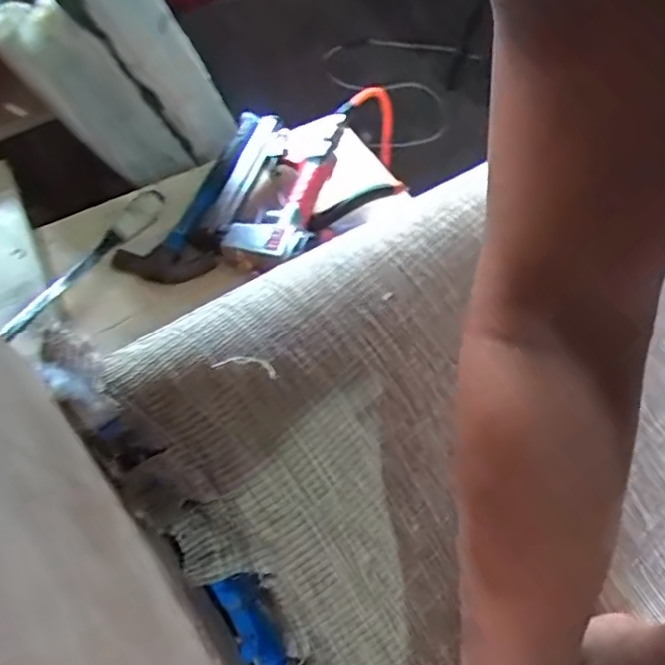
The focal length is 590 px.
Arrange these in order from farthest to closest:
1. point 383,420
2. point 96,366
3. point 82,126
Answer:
point 82,126 → point 383,420 → point 96,366

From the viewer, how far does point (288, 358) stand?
36.3 centimetres

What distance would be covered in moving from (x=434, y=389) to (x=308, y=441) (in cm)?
9.1

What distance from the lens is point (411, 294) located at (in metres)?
0.40

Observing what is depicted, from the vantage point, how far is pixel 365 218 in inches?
27.69

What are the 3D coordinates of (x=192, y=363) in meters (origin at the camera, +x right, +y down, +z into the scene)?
(-0.082, 0.018, 0.349)

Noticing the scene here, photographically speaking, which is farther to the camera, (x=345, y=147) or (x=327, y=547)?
(x=345, y=147)

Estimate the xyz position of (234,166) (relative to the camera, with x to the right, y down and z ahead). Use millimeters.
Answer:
(-116, -197, 702)

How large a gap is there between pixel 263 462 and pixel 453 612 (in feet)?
0.50

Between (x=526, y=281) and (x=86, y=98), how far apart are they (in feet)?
1.72

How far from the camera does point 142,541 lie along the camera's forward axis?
1.044ft

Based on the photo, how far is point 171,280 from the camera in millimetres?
649

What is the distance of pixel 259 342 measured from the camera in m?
0.36

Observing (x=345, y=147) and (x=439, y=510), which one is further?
(x=345, y=147)

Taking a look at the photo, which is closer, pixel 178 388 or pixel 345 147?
pixel 178 388

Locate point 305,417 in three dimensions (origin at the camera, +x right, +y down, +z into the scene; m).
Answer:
(-0.017, 0.052, 0.362)

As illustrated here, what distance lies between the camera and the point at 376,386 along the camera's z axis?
1.237ft

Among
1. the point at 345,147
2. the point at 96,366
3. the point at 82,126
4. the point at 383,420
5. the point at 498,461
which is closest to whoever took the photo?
the point at 498,461

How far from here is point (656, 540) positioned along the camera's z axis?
40.0cm

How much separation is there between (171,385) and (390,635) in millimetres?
203

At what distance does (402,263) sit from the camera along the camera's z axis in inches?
15.74

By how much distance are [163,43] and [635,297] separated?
545mm

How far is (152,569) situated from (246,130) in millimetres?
581
